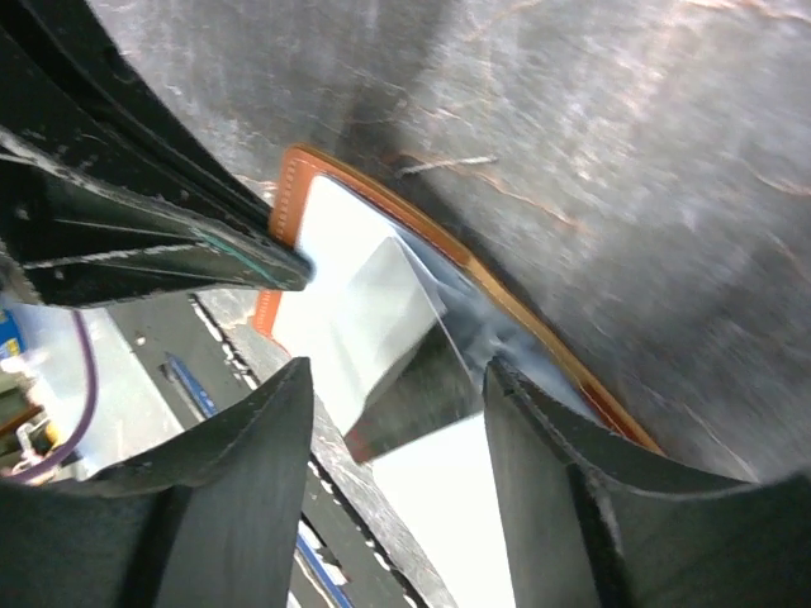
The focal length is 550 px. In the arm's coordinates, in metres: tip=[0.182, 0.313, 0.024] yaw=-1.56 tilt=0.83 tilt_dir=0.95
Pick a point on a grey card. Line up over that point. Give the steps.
Grey card: pixel (403, 341)
Going straight down, the gripper lands at: (429, 349)
Offset right in the picture ≈ -0.010 m
Offset up in the picture ≈ -0.001 m
Picture right, in the arm's axes = (cos(yaw), sin(yaw)) = (cos(-1.56), sin(-1.56)) = (0.011, -1.000)
Picture up, in the arm's axes = (-sin(yaw), cos(yaw)) = (1.000, 0.011)
Move = offset right * picture right + offset up * picture up = -0.010 * (0.011, -1.000) + (-0.001) * (1.000, 0.011) = (-0.001, 0.010) m
Target = tip + move = (0.182, 0.313) + (-0.001, 0.010) = (0.181, 0.323) m
Length of the move = sqrt((-0.001)^2 + 0.010^2) = 0.010 m
Lined up before moving (within 0.02 m)? 0.010 < 0.02, so yes
